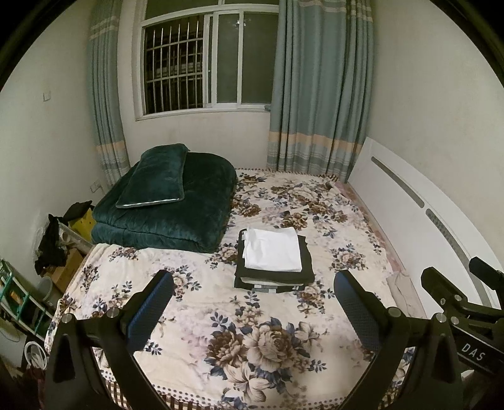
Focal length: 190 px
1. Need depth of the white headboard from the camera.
Roughly 85.7 cm.
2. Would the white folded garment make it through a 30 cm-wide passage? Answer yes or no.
Yes.
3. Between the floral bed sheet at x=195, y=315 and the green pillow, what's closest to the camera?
The floral bed sheet.
